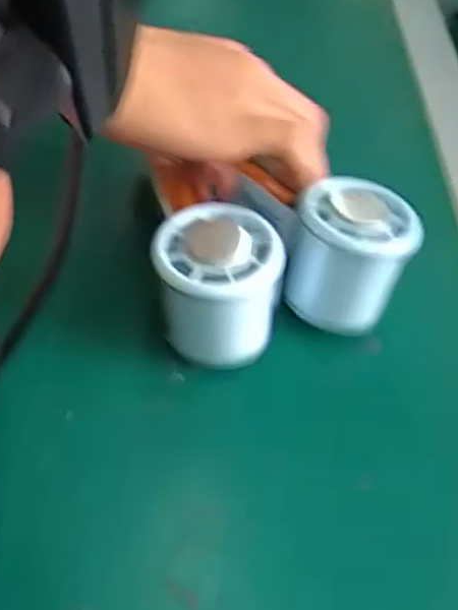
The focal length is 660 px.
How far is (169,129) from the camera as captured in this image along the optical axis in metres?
0.29

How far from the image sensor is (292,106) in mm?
328

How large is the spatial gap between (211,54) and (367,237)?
0.369 ft

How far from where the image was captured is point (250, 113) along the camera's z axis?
30.3cm

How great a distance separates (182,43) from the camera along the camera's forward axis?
0.31 metres

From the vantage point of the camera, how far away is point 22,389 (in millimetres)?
293

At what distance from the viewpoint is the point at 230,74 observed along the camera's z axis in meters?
0.31

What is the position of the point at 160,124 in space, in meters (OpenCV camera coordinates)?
(-0.030, -0.080, 0.293)

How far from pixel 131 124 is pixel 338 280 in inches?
4.65

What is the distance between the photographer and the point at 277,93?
1.054 ft

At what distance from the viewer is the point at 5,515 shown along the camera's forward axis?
266 mm

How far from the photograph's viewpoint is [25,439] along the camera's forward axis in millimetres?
286

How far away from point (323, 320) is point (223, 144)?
101 mm

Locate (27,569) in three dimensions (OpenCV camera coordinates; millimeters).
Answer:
(-79, 105, 257)

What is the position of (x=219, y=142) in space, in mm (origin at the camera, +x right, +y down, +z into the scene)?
(-4, -73, 297)
